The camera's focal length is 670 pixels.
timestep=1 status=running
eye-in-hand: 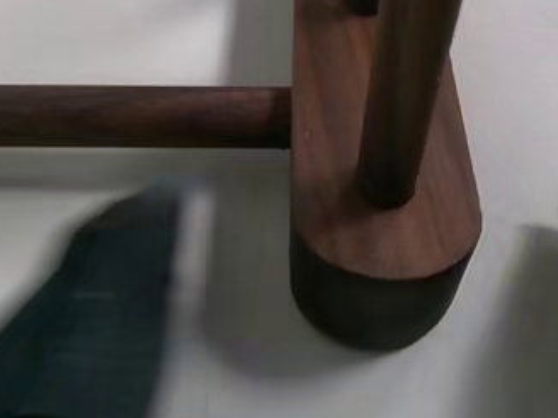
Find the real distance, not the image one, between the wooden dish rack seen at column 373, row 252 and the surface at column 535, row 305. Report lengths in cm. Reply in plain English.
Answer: From the wooden dish rack seen at column 373, row 252 to the surface at column 535, row 305 it is 2.9 centimetres.
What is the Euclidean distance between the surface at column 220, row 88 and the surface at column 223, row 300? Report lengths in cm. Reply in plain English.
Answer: The 3D distance between the surface at column 220, row 88 and the surface at column 223, row 300 comes to 3.1 centimetres.
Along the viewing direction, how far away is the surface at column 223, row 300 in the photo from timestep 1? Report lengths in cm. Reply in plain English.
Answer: In camera coordinates, the surface at column 223, row 300 in the photo from timestep 1 has a depth of 9.3 centimetres.
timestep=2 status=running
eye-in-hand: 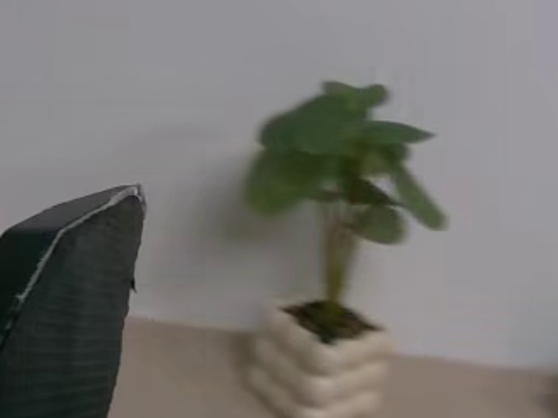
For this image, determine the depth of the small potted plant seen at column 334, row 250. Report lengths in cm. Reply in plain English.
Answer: Relative to the camera, the small potted plant seen at column 334, row 250 sits at a depth of 57.2 centimetres.
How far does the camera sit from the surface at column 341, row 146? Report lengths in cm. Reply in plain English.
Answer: From the viewpoint of this photo, the surface at column 341, row 146 is 50.5 centimetres away.
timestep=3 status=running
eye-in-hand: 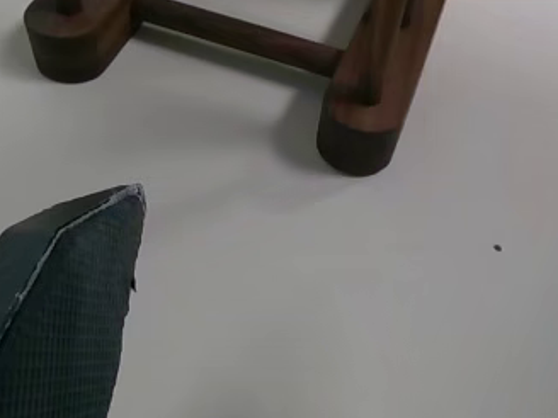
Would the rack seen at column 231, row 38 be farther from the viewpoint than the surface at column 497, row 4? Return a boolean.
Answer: false
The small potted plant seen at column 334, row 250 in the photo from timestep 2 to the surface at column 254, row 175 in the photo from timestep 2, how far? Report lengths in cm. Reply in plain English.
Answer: distance from the small potted plant seen at column 334, row 250 in the photo from timestep 2 to the surface at column 254, row 175 in the photo from timestep 2 is roughly 9.8 centimetres
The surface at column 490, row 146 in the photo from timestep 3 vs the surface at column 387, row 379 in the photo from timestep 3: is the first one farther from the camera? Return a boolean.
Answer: true
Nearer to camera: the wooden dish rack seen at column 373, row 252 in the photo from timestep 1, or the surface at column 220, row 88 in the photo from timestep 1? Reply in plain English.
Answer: The nearer to the camera, of the wooden dish rack seen at column 373, row 252 in the photo from timestep 1 and the surface at column 220, row 88 in the photo from timestep 1, is the wooden dish rack seen at column 373, row 252 in the photo from timestep 1.
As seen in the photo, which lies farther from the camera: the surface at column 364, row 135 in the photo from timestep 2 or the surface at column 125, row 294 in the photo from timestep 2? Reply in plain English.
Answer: As for the surface at column 364, row 135 in the photo from timestep 2 and the surface at column 125, row 294 in the photo from timestep 2, the farther away is the surface at column 364, row 135 in the photo from timestep 2.
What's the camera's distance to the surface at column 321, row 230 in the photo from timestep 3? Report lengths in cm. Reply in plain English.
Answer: The surface at column 321, row 230 in the photo from timestep 3 appears at a camera distance of 18.2 centimetres.
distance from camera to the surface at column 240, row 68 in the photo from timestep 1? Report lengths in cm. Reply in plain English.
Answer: In camera coordinates, the surface at column 240, row 68 in the photo from timestep 1 has a depth of 11.9 centimetres.
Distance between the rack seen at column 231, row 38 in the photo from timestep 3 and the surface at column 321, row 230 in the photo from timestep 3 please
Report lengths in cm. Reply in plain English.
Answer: The real-world distance between the rack seen at column 231, row 38 in the photo from timestep 3 and the surface at column 321, row 230 in the photo from timestep 3 is approximately 7.0 centimetres.
